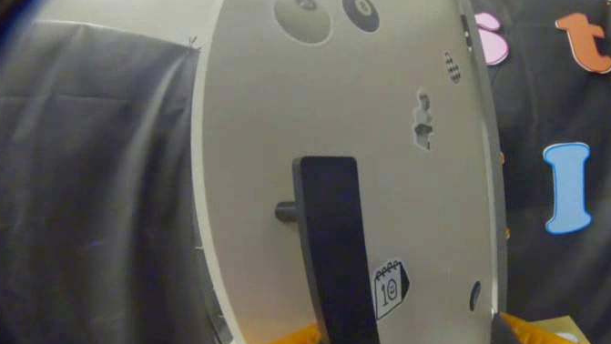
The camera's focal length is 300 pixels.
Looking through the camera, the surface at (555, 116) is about 56.3cm away.
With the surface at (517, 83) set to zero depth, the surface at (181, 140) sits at 33.7cm.
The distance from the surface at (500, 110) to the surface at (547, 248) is 46.1cm.
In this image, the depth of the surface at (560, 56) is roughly 54.5cm.
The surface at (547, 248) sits 57.3cm from the camera.
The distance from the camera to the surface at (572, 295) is 52.0cm.
